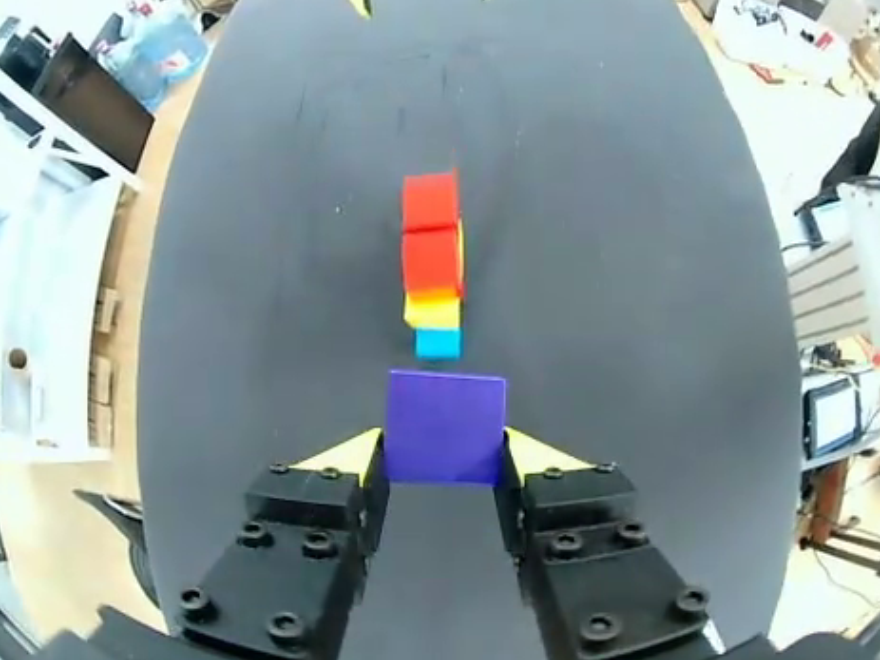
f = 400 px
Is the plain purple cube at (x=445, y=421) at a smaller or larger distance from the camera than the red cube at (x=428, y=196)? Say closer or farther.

closer

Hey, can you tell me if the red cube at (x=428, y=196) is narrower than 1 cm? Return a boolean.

false

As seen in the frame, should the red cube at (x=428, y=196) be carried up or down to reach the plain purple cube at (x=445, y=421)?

down

